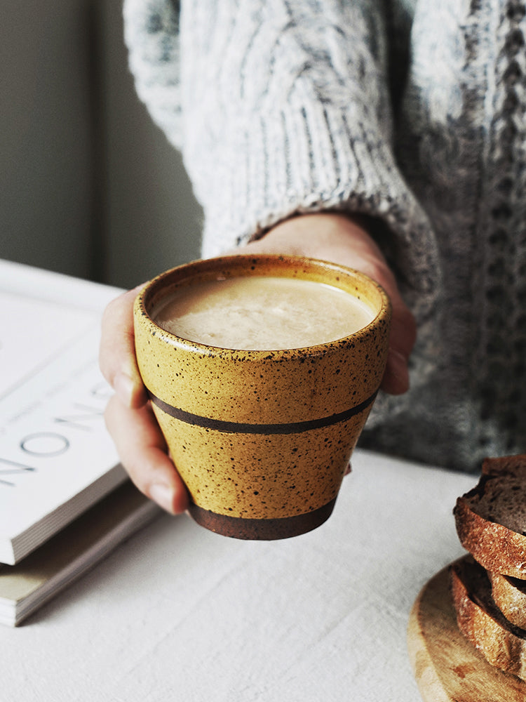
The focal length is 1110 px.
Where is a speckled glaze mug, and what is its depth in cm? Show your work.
Pixel: (262, 405)
Edge pixels: (260, 538), (264, 255)
Size in pixels = √((264 - 260)² + (538 - 255)²) = 283 px
True size ≈ 9.8 cm
Depth = focal length × true size / size in pixels = 1110 × 9.8 / 283 = 38.4 cm
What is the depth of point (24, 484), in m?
0.48
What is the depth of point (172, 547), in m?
0.51
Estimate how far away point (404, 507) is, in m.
0.54
